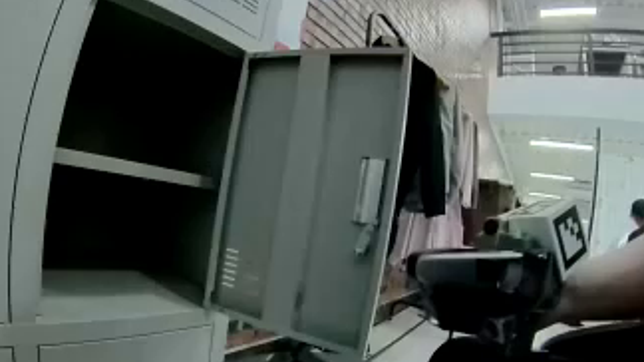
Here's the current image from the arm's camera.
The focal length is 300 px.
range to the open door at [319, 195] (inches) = 16.2
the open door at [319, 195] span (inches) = 17.1
